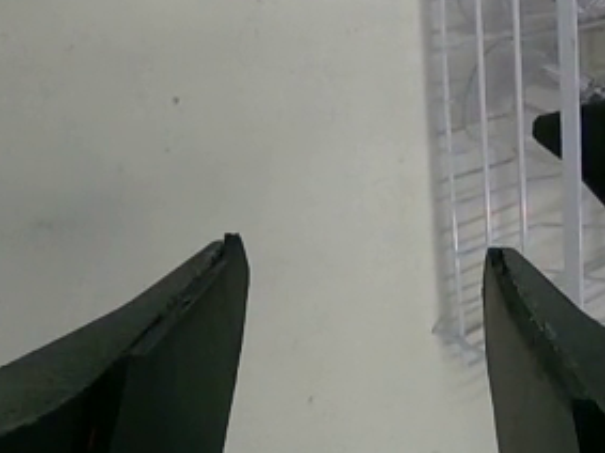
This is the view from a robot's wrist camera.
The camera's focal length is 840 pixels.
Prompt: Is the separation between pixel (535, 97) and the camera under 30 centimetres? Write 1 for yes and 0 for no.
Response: 0

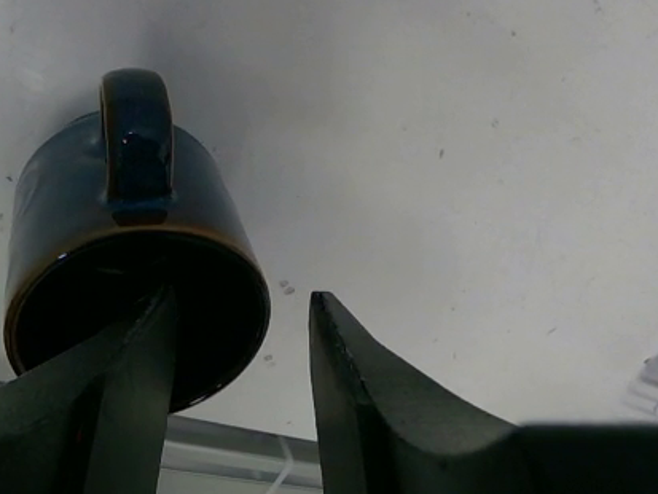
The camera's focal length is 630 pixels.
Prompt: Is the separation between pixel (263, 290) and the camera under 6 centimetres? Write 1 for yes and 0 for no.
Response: 0

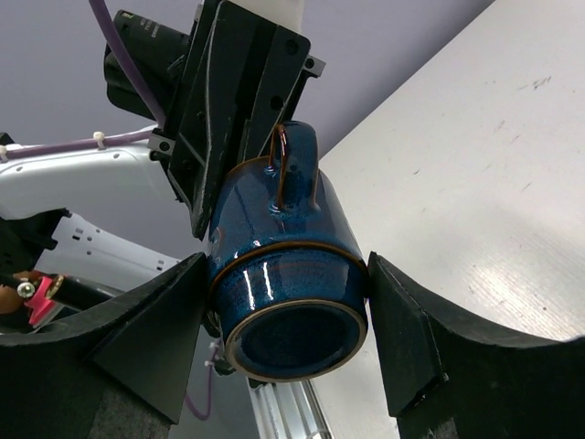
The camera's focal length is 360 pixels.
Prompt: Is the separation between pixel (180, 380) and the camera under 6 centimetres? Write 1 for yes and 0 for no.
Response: 0

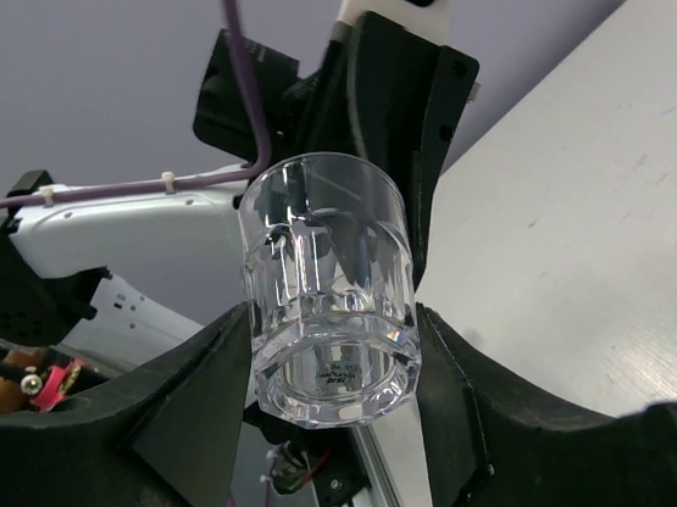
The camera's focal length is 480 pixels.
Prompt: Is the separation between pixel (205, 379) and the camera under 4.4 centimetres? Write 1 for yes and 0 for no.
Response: 0

